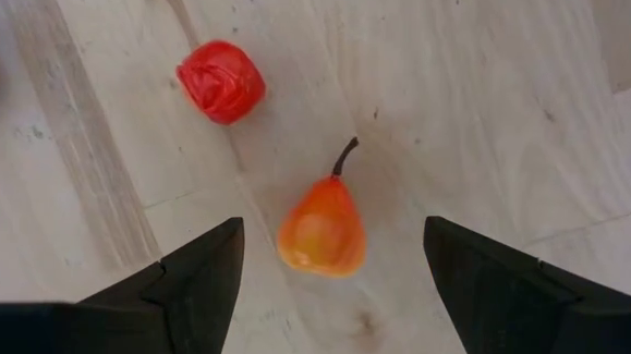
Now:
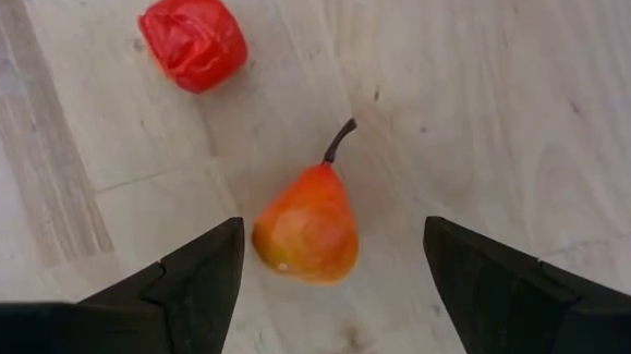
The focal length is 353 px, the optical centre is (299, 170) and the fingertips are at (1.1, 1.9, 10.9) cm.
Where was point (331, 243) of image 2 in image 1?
[342, 242]
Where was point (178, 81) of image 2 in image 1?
[210, 116]
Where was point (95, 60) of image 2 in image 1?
[138, 98]
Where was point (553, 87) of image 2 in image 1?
[528, 99]
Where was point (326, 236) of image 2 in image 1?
[337, 237]
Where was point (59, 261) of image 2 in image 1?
[117, 267]
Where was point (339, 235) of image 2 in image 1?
[348, 236]
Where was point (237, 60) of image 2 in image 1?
[257, 96]
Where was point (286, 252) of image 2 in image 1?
[305, 250]
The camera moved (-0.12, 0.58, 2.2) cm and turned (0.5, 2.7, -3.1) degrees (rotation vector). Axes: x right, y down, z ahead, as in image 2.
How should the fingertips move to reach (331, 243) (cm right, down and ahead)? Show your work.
In image 1: (342, 242)
Lens distortion: small, but there's too little parallax to triangulate reliably
Depth by eye ≈ 10.1 cm
Right of the camera = (x - centre x) × depth / focal length = (331 - 299) × 10.1 / 353 = 0.9 cm
Down from the camera = (y - centre y) × depth / focal length = (243 - 170) × 10.1 / 353 = 2.1 cm
Offset = (right, down, depth) - fingertips = (0.9, 2.1, 10.1) - (1.1, 1.9, 10.9) = (-0.2, 0.2, -0.8) cm
Would the fingertips close on that exact spot? yes
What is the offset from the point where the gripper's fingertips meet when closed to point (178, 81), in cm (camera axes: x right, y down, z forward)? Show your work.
In image 1: (210, 116)
Lens distortion: small
Corrected for the turn = (210, 116) rotated by (-0.5, -2.7, 3.1) degrees = (195, 113)
Shift in y = 113 - 81 = 32 px
Pixels from centre = 113 - 170 = -57 px
Depth = (focal length × move down - pixels from centre × move ahead) / shift = (353 × 0.58 - (-57) × 2.2) / 32 = (204.74 - (-125.4)) / 32 = 330.14 / 32 = 10.3 cm
Right of the camera = (x - centre x) × depth / focal length = (178 - 299) × 10.3 / 353 = -3.5 cm
Down from the camera = (y - centre y) × depth / focal length = (81 - 170) × 10.3 / 353 = -2.6 cm
Offset = (right, down, depth) - fingertips = (-3.5, -2.6, 10.3) - (1.1, 1.9, 10.9) = (-4.6, -4.5, -0.6) cm
Would the fingertips close on that exact spot? no
